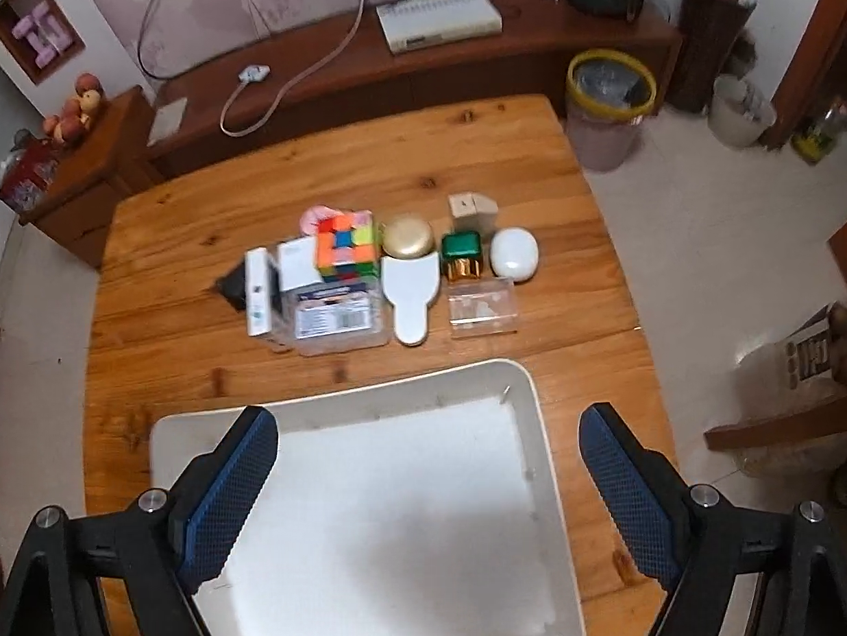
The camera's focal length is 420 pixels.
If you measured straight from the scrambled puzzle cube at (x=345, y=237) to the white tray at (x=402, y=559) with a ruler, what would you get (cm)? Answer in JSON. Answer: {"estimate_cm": 28.5}
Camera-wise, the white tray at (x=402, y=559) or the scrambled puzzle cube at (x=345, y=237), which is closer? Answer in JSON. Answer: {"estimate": "white tray"}
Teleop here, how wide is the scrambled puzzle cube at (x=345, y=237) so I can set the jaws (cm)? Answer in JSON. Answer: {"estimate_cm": 5.6}
